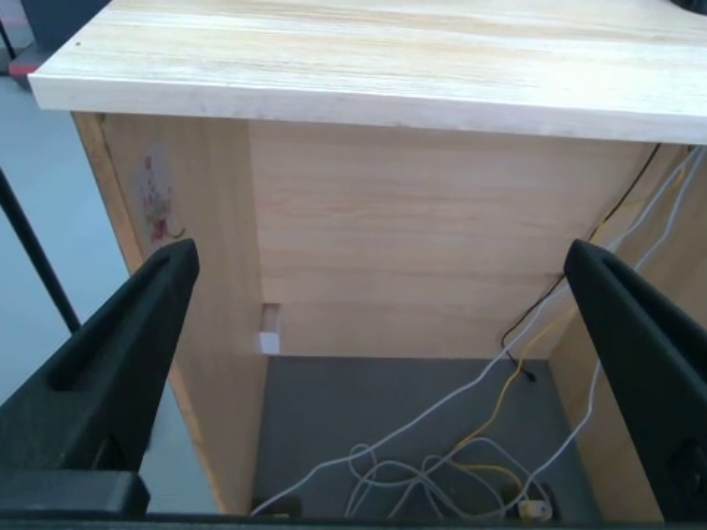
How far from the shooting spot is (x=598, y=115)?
0.263m

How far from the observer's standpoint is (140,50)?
0.272 m

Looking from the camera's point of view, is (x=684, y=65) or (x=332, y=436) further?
(x=332, y=436)

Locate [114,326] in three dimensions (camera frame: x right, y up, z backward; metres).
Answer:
(-0.049, -0.013, -0.097)

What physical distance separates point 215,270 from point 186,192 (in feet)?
0.545

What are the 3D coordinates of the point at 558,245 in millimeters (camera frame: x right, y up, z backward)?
(418, 38, -991)

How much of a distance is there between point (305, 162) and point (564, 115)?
1.992 ft

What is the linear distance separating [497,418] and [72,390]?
1.186 m

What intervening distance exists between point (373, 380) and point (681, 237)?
0.708m

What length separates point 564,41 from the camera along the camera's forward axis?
32.1cm

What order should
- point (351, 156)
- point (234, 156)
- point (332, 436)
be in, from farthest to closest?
point (332, 436), point (351, 156), point (234, 156)

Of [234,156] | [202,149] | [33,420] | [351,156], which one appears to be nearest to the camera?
[33,420]

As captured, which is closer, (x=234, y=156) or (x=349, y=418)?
(x=234, y=156)

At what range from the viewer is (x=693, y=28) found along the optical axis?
13.95 inches

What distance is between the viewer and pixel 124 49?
27.2 centimetres

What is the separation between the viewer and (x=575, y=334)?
1136mm

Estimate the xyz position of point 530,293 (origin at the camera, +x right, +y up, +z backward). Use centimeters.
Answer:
(39.9, -6.8, -109.2)

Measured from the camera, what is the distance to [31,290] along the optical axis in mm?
1416

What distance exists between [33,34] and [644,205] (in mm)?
2868

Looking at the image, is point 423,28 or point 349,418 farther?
point 349,418

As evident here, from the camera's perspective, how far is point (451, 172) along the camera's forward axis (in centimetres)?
85.9

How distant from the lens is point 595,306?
0.121 meters

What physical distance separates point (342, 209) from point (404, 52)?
0.613m
